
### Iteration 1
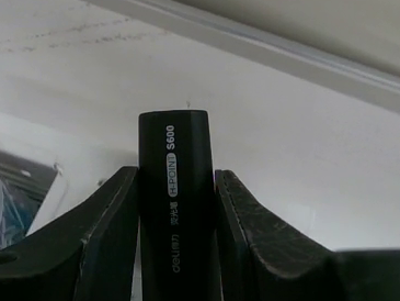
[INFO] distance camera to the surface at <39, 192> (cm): 18.5
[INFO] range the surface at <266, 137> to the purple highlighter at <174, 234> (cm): 20.7
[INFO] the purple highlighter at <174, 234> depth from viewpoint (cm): 13.6

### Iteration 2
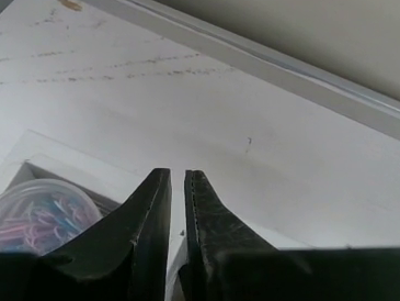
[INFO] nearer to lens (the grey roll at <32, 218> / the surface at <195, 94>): grey roll at <32, 218>
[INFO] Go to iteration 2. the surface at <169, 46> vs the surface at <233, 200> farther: surface at <169, 46>

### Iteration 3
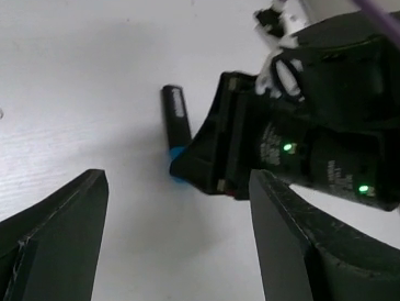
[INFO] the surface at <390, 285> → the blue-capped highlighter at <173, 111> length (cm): 39.5
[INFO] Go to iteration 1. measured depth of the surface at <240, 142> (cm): 32.8
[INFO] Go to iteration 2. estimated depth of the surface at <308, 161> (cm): 36.3
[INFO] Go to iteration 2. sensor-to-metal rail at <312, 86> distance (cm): 40.2
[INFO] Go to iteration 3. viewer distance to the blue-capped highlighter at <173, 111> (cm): 43.4
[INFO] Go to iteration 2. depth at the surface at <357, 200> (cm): 34.9
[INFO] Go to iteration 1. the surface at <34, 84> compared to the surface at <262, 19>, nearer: surface at <34, 84>
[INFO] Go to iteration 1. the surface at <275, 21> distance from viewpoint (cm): 39.2
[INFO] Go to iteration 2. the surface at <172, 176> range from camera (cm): 36.0
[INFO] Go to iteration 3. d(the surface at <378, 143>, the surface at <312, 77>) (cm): 5.6
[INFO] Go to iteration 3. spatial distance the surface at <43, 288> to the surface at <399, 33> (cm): 20.0
